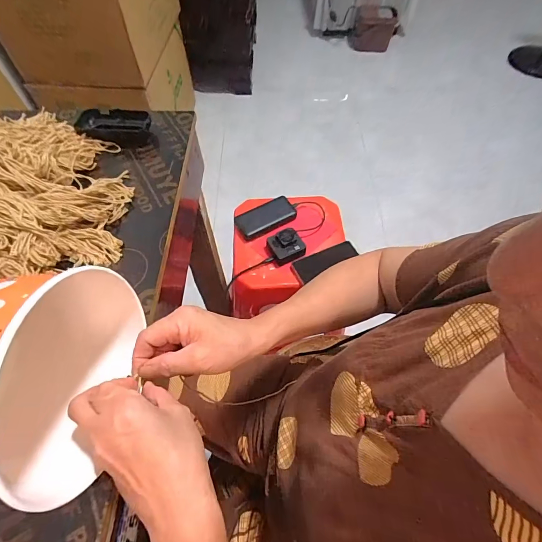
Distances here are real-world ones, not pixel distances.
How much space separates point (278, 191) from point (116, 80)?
3.617 feet

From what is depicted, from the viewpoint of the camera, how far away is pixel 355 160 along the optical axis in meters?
2.14

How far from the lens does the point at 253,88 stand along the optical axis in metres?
2.14

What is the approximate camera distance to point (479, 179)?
1.61 meters

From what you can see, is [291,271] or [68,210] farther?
[291,271]

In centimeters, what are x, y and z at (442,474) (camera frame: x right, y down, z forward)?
(10.4, 12.3, 19.7)

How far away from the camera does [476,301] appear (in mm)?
259

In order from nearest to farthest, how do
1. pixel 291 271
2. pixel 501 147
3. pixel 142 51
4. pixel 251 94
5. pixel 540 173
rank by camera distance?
pixel 291 271 < pixel 142 51 < pixel 540 173 < pixel 501 147 < pixel 251 94

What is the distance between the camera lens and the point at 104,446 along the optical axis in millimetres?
232

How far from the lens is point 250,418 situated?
50.7 cm

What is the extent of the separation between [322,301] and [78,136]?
42.5 centimetres

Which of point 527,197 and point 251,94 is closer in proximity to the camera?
point 527,197

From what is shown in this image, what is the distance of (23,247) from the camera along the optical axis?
36.6cm

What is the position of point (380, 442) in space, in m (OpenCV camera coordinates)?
(0.087, 0.136, 0.259)

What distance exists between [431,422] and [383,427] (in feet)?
0.17

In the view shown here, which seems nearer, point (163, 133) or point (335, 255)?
point (163, 133)

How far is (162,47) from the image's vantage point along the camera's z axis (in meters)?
1.38

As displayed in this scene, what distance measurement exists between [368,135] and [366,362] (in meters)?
2.10

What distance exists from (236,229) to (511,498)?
0.75 meters

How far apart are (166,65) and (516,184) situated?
5.617ft

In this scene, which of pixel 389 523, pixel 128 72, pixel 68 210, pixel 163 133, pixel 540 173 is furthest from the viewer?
pixel 540 173

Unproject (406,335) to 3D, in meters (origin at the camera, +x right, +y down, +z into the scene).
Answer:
(0.121, 0.058, 0.292)

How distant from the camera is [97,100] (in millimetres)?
1252
